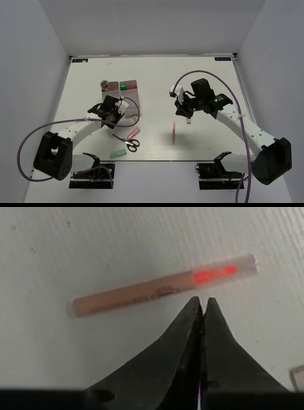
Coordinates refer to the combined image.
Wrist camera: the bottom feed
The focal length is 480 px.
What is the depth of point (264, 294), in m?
0.295
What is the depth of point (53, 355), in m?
0.303
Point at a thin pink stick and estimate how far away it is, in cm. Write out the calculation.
Location: (167, 283)
Opposite edges: (70, 310), (256, 263)
Span in the image = sqrt((256 - 70)^2 + (310 - 263)^2) = 192 px
Actual span ≈ 11.8 cm
Distance from the camera = focal length * actual span / span in the image = 480 * 11.8 / 192 = 29.5 cm
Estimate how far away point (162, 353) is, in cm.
10.1
